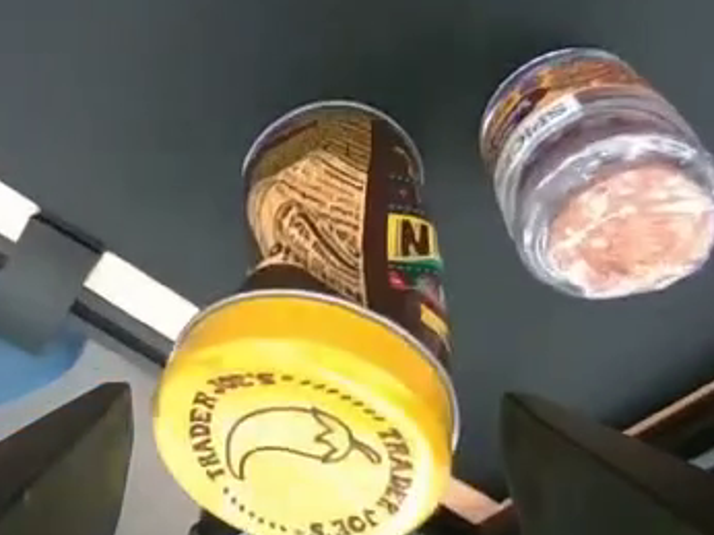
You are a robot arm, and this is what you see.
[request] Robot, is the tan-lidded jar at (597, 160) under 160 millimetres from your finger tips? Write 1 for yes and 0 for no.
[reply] 1
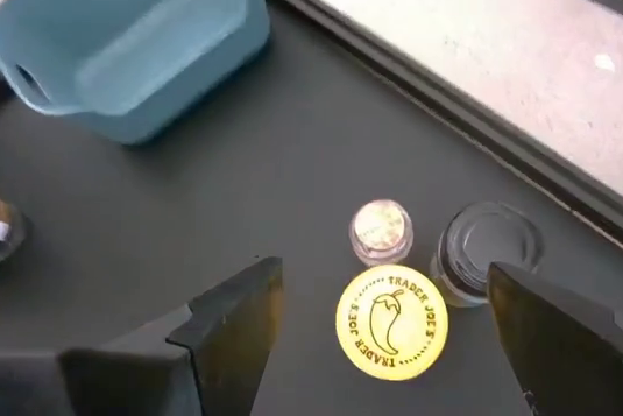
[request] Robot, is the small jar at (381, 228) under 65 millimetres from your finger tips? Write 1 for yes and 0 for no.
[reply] 0
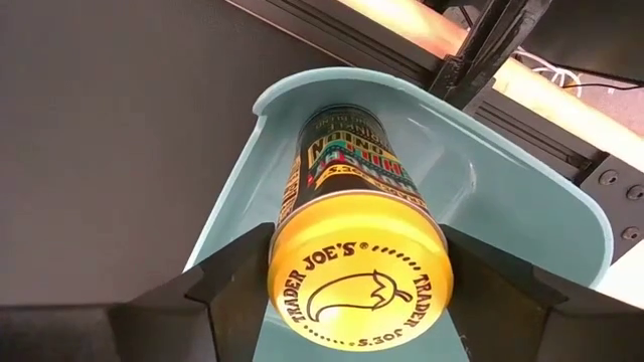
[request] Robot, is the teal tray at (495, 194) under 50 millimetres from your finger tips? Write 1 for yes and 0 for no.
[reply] 0
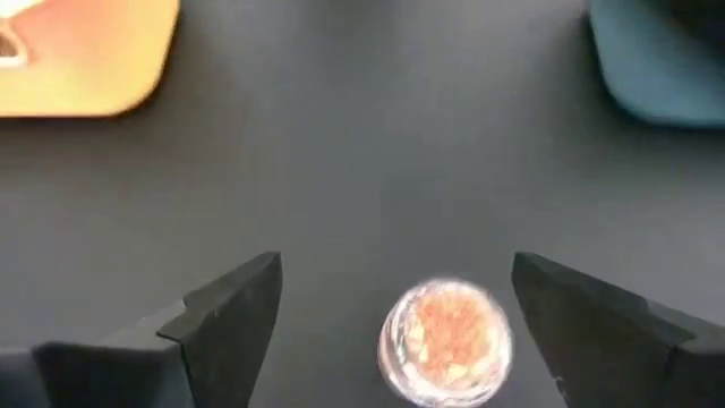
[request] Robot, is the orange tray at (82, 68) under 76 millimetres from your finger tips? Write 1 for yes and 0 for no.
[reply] 0
